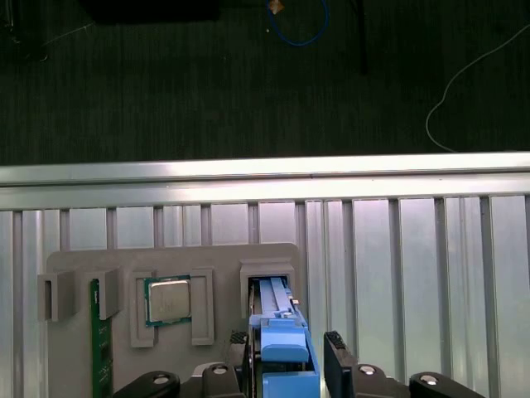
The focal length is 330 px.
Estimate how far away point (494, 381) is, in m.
0.271
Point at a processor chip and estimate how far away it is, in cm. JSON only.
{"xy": [168, 307], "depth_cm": 25.3}
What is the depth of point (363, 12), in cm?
112.5
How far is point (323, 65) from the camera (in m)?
1.110
